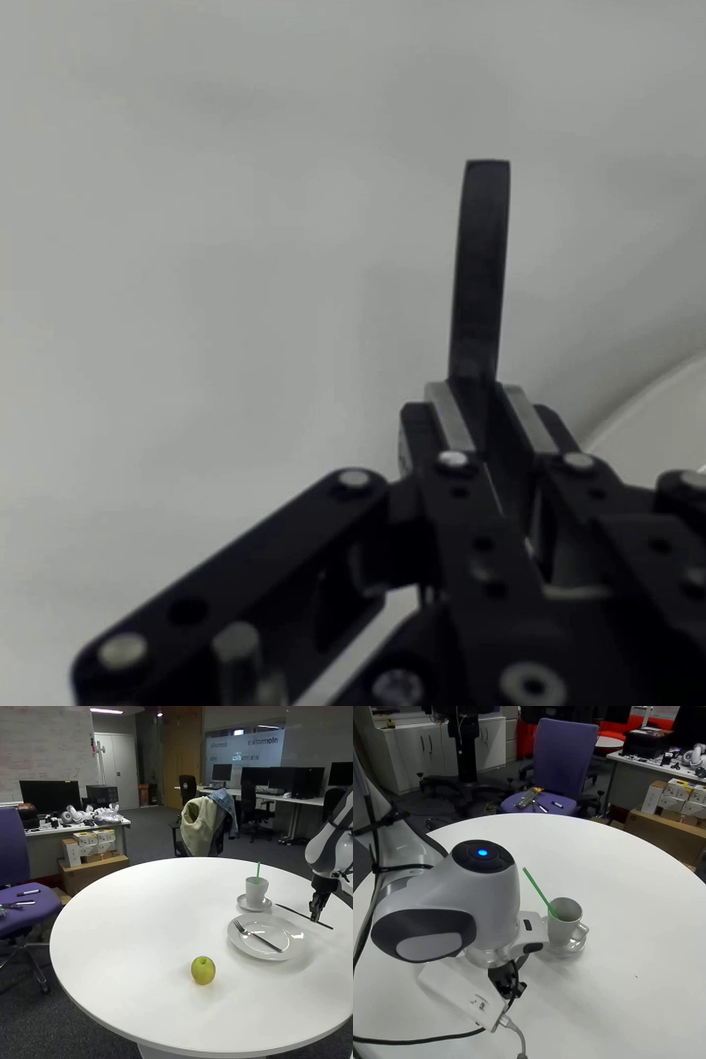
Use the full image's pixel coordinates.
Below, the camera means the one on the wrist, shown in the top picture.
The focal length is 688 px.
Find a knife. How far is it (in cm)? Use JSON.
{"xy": [482, 267], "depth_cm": 16.4}
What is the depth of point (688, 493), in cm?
11.6
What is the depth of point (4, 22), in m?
0.19
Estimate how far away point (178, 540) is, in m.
0.25
